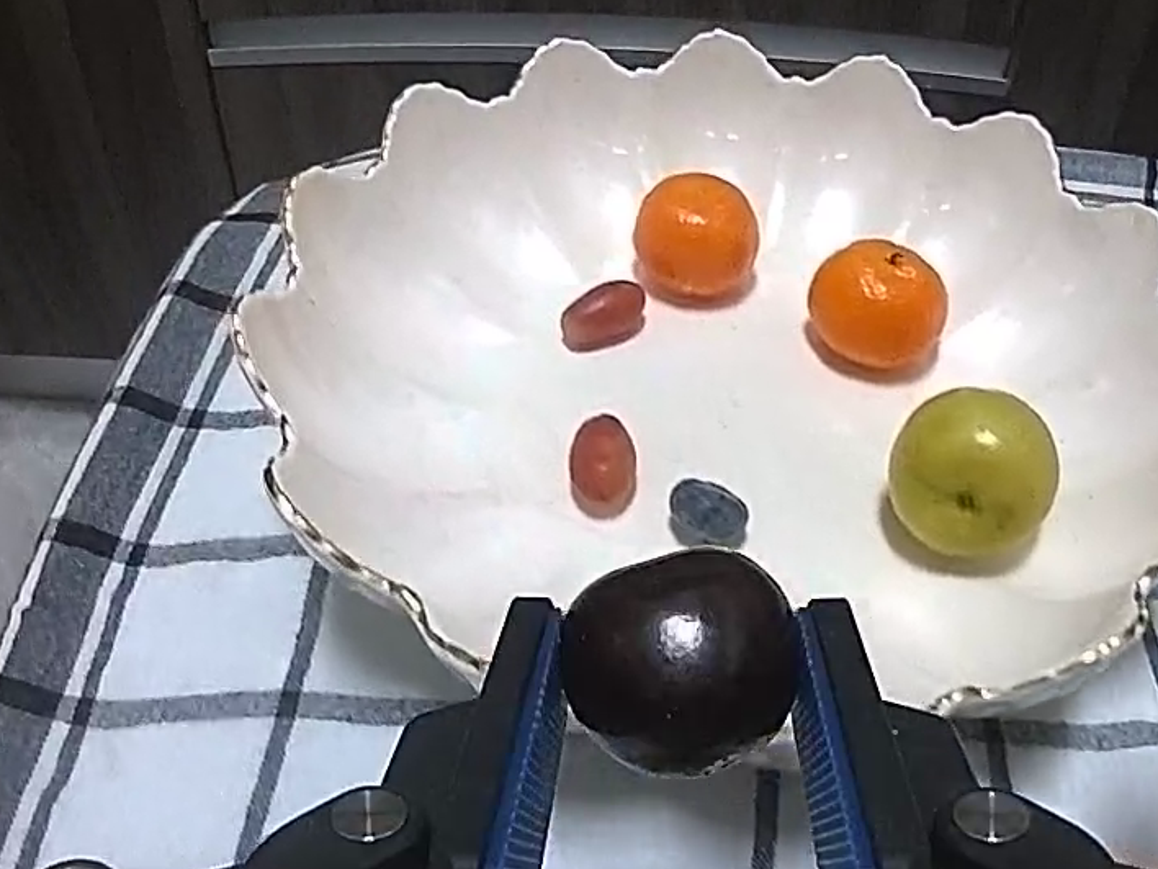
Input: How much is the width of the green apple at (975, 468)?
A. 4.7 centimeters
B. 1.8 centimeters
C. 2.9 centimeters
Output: A. 4.7 centimeters
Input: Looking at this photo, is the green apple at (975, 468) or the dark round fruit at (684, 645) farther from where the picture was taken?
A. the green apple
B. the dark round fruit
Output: A. the green apple
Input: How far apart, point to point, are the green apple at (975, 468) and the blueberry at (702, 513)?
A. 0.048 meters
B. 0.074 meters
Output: B. 0.074 meters
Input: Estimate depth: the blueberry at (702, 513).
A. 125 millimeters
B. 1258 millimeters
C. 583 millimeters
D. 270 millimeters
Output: D. 270 millimeters
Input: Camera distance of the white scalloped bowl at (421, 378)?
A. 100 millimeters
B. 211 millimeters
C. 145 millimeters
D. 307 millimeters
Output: D. 307 millimeters
